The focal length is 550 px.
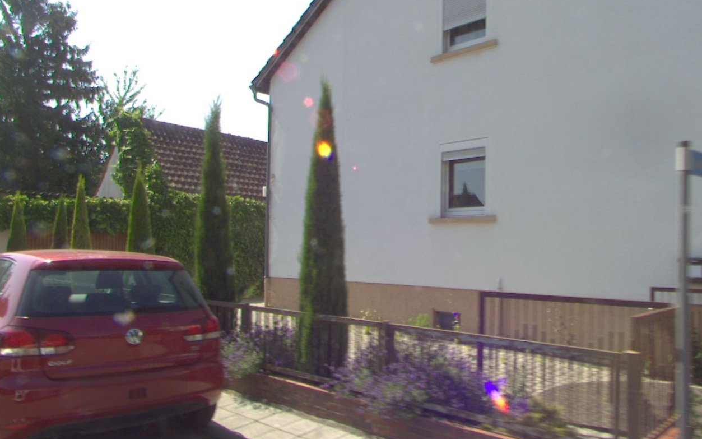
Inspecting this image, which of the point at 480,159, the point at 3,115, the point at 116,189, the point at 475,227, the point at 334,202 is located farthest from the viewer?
the point at 3,115

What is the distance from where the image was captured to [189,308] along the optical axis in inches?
172

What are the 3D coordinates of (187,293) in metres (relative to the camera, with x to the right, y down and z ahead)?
(-1.36, 0.60, 4.74)

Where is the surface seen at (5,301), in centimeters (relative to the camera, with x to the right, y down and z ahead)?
(-235, 54, 397)

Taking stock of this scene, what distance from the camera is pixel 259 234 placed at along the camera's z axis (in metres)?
18.2

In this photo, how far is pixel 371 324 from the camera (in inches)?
387

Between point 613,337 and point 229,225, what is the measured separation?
5.19m

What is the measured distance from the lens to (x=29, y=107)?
38052 millimetres

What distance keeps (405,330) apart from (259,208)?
9.90 metres

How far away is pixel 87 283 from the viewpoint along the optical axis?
432cm

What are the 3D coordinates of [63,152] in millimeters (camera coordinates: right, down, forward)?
(-20204, -4486, 41008)

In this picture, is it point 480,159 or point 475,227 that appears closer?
point 475,227

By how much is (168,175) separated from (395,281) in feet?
32.0

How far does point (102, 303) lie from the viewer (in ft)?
13.2

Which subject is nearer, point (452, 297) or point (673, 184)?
point (673, 184)

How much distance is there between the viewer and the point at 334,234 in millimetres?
5341

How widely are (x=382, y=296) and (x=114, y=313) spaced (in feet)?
21.6

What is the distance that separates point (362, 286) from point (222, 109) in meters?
4.82

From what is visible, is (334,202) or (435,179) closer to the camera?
(334,202)

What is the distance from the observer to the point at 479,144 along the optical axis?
8.77 meters

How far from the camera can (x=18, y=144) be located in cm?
3716

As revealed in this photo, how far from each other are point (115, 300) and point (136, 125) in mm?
15054

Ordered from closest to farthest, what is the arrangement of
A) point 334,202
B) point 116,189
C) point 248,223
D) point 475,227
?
point 334,202
point 475,227
point 248,223
point 116,189
